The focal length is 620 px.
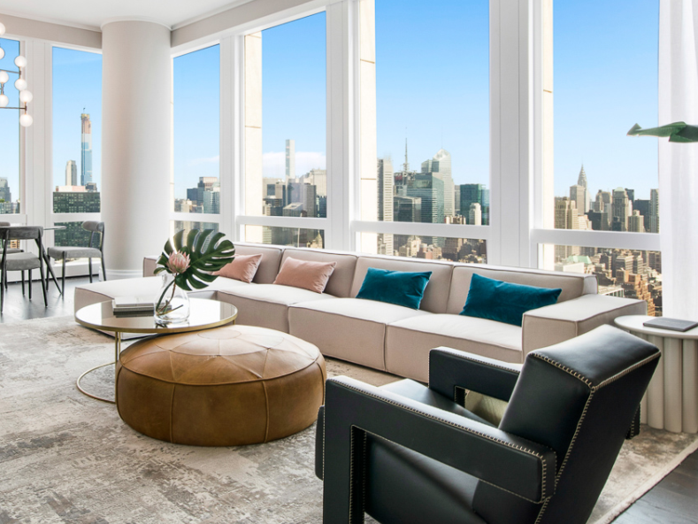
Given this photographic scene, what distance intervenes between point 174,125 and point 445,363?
20.2 feet

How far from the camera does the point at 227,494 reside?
2.38 meters

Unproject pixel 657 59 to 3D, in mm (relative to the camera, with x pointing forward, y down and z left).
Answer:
(4315, -1337, -1968)

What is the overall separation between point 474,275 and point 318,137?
2.62m

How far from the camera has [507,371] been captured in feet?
7.72

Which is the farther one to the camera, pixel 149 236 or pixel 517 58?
pixel 149 236

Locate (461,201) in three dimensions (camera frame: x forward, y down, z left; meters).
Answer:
(5.17, -0.51, -0.87)

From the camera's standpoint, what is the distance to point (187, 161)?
7584mm

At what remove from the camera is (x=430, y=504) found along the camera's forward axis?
1923mm

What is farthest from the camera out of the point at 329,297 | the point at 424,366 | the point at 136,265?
the point at 136,265

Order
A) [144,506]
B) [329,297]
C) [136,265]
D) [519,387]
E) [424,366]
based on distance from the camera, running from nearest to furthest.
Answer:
[519,387]
[144,506]
[424,366]
[329,297]
[136,265]

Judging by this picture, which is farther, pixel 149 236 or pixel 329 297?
pixel 149 236

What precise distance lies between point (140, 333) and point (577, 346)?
2.15 m

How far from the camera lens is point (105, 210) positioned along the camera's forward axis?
719 cm

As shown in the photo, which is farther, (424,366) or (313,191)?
(313,191)

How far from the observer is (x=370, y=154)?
19.2 feet

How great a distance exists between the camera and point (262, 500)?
236 cm

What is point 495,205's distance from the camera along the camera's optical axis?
16.2 ft

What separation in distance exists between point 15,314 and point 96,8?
365 centimetres

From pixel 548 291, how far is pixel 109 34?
5926 mm

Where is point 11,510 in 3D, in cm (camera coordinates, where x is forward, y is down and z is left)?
(215, 89, 121)

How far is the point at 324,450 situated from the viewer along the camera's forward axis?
84.1 inches

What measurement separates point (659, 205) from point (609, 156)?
19.5 inches
